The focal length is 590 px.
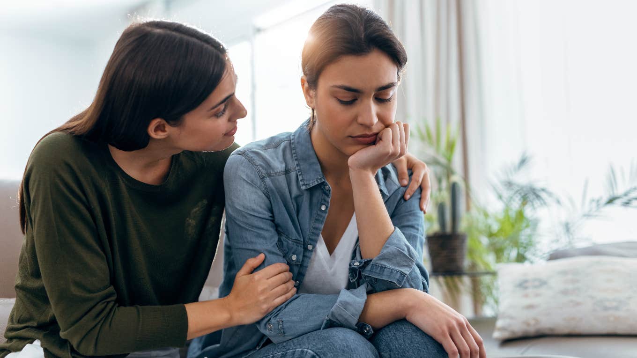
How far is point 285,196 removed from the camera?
135cm

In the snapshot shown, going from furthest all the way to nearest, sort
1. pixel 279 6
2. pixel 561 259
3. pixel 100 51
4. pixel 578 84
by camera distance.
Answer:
pixel 100 51 > pixel 279 6 > pixel 578 84 > pixel 561 259

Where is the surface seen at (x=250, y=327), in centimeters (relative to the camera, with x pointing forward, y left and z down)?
(127, 15, 32)

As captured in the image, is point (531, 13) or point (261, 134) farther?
point (261, 134)

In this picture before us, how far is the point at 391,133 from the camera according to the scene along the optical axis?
1.32 meters

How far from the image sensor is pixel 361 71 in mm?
1258

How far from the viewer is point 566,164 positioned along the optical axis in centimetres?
278

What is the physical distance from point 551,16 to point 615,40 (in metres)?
0.35

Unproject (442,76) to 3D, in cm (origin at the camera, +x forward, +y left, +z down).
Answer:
(330, -70, -58)

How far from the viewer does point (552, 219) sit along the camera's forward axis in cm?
279

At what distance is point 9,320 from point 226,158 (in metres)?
0.58

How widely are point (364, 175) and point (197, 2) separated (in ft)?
15.9

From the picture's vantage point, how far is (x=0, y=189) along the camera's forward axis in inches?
58.0

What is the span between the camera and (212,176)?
137 cm

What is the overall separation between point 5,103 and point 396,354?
6.64 m

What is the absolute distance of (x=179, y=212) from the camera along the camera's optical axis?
1.29 meters

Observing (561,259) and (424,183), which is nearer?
(424,183)

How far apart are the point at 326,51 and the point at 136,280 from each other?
634 millimetres

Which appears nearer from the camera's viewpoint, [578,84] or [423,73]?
[578,84]

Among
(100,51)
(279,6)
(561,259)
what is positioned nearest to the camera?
(561,259)

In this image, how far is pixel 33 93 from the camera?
672 centimetres

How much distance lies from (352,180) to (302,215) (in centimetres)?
14

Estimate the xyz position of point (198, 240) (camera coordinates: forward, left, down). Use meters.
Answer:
(1.34, 0.28, 0.14)
